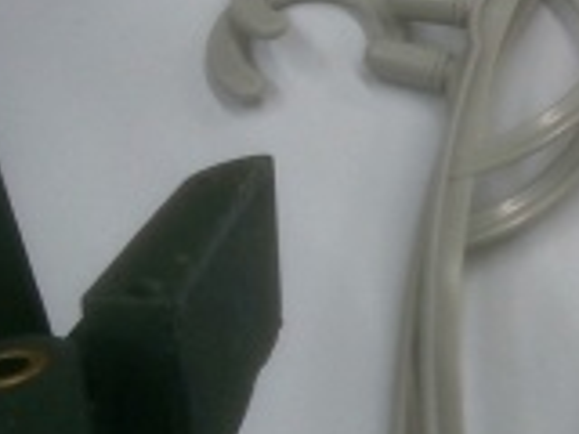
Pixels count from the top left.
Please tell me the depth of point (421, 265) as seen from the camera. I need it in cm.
About 20.9 cm.

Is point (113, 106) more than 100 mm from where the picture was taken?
yes

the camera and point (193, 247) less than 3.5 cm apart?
no

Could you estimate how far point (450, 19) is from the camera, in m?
The camera is 0.243 m from point (450, 19).

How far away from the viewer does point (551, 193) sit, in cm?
Point (551, 193) sits about 21.6 cm away.

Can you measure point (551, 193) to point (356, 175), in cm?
Best guess: 5.7 cm.

